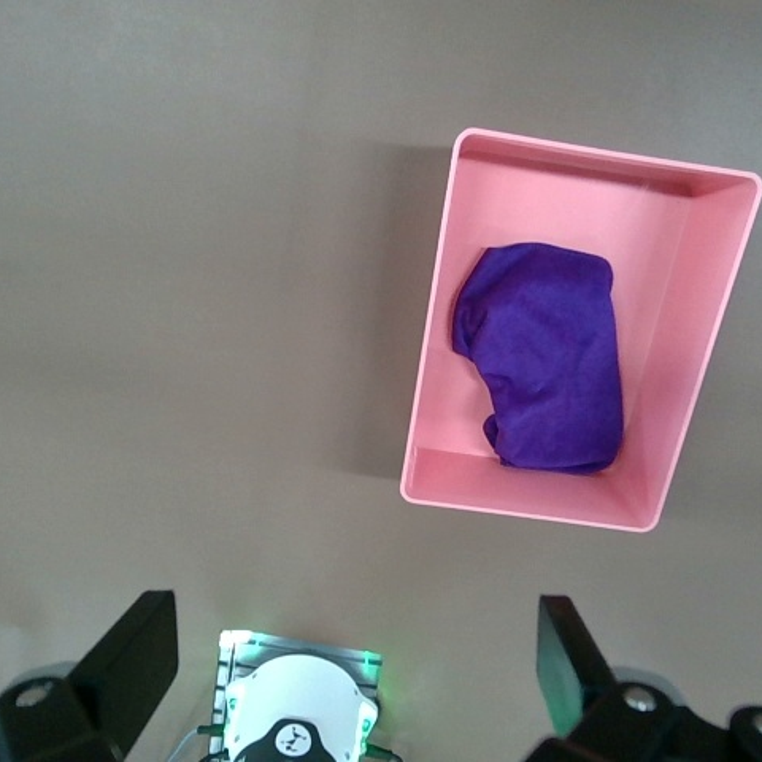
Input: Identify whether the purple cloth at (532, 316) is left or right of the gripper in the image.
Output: Right.
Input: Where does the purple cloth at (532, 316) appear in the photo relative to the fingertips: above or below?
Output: Above.
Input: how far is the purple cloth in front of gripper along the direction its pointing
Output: 16.4 inches.
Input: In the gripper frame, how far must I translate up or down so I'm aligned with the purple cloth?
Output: Up by 2.9 inches.
